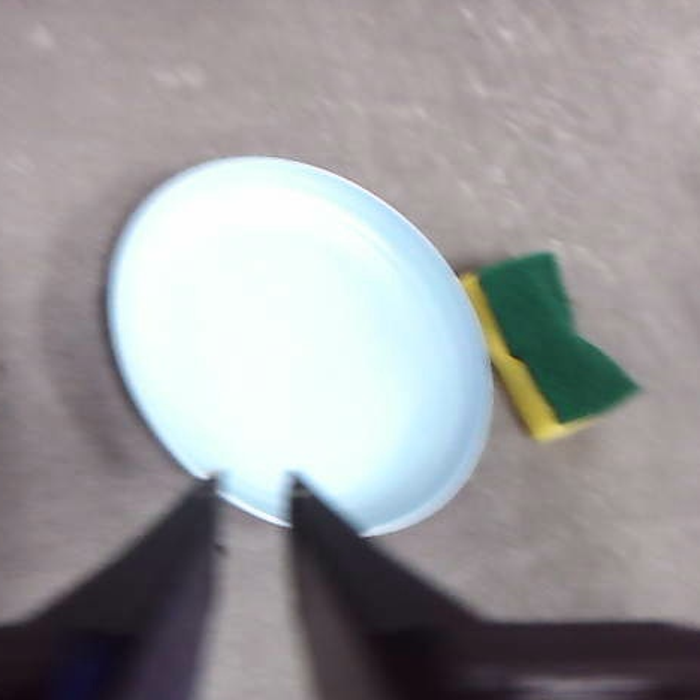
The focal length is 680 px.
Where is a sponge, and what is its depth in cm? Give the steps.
Pixel: (554, 344)
Endpoints: (495, 262), (589, 419)
Apparent size = sqrt((589 - 495)^2 + (419 - 262)^2) = 183 px
Real size: about 10.7 cm
Distance = focal length * real size / apparent size = 680 * 10.7 / 183 = 39.8 cm
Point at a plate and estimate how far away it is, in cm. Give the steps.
Pixel: (295, 332)
Endpoints: (131, 218), (469, 475)
Apparent size = sqrt((469 - 131)^2 + (475 - 218)^2) = 425 px
Real size: about 20.3 cm
Distance = focal length * real size / apparent size = 680 * 20.3 / 425 = 32.5 cm
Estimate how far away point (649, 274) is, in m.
0.50
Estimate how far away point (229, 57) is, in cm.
43.3
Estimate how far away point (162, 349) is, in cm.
31.8
